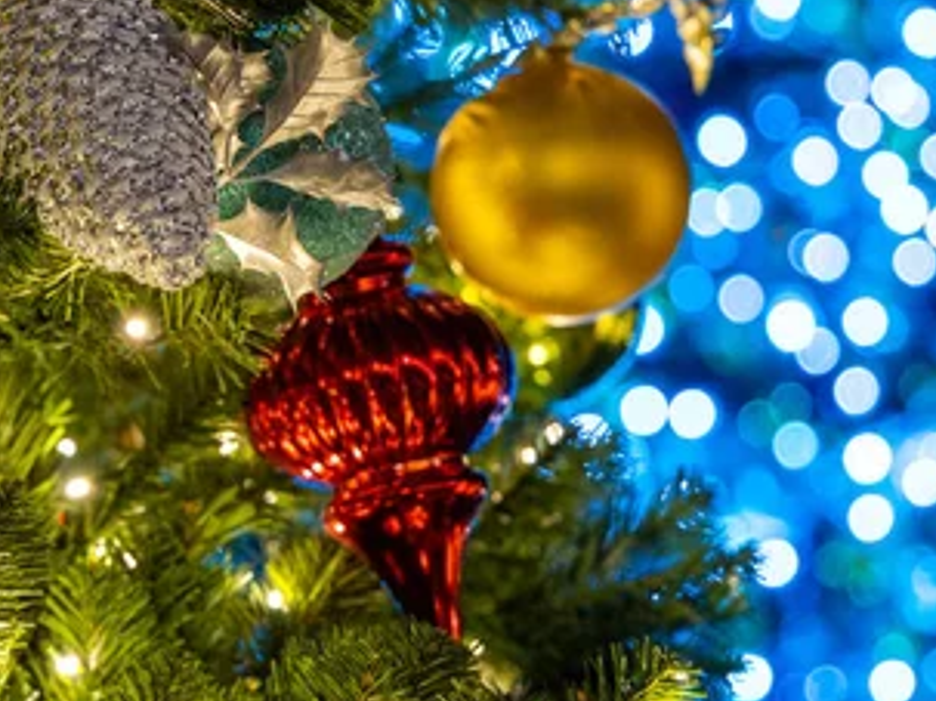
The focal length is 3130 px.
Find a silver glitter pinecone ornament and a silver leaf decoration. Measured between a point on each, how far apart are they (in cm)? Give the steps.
Silver glitter pinecone ornament: pixel (88, 112), depth: about 119.0 cm
Silver leaf decoration: pixel (335, 180), depth: about 128.8 cm
Difference in the image plane: about 10.0 cm
Depth difference = 128.8 - 119.0 = 9.8 cm
Straight-line distance = sqrt(difference in the image plane^2 + depth difference^2) = sqrt(10.0^2 + 9.8^2) = 14.0 cm
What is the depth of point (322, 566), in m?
1.55
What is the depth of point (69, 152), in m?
1.19
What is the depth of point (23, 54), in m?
1.20
